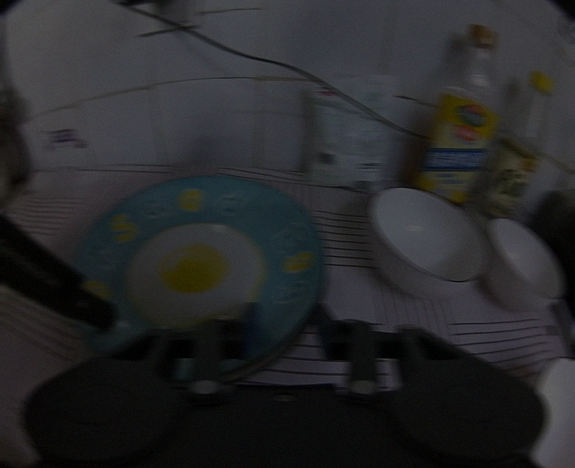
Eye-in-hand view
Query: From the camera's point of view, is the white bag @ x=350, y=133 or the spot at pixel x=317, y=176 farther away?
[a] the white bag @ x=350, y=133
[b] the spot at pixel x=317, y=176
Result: [b] the spot at pixel x=317, y=176
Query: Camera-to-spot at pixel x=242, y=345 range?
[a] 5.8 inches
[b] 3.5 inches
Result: [b] 3.5 inches
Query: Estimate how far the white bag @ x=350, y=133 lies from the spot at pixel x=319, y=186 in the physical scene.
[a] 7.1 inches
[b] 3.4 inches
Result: [b] 3.4 inches
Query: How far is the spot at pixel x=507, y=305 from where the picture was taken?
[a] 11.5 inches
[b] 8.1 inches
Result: [b] 8.1 inches
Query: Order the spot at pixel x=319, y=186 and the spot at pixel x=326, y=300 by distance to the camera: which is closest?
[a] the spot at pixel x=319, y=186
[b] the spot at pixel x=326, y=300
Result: [b] the spot at pixel x=326, y=300
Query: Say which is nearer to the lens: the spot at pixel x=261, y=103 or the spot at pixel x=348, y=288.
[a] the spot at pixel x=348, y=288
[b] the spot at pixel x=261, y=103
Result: [a] the spot at pixel x=348, y=288
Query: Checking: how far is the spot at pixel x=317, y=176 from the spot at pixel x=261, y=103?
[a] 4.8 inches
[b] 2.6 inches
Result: [a] 4.8 inches
